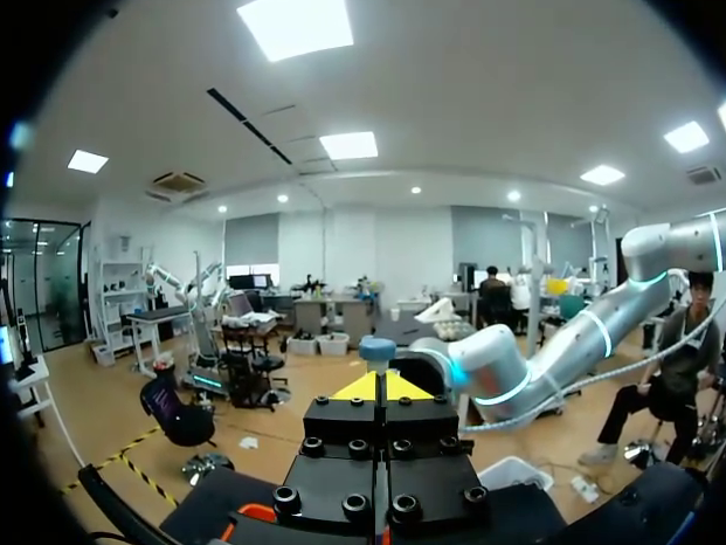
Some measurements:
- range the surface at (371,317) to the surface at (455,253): 7.9 ft
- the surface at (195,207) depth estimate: 12.8 ft
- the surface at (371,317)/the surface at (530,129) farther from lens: the surface at (371,317)
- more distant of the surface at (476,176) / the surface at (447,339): the surface at (476,176)
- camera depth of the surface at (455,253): 16.0 ft
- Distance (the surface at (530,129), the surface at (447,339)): 7.6 ft
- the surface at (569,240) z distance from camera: 14.6 ft
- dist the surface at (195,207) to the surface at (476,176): 16.2 ft
